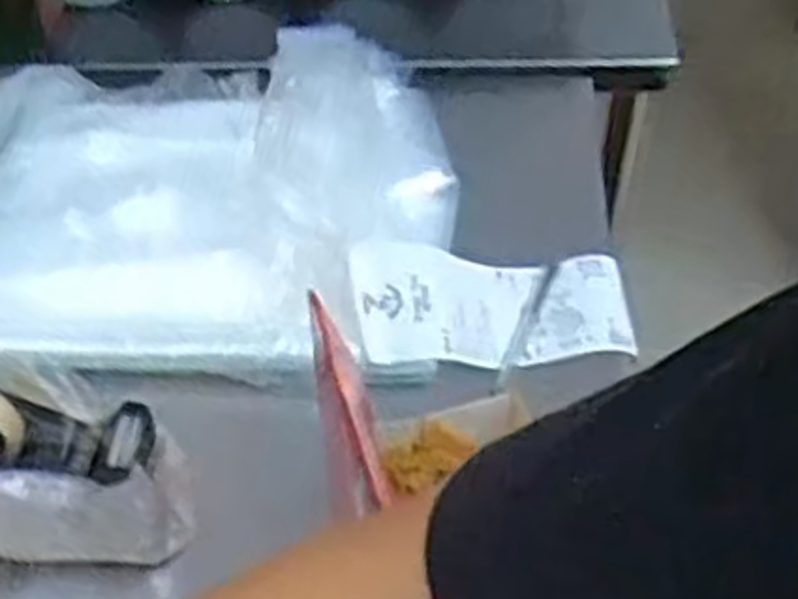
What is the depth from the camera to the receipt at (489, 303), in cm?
73.0
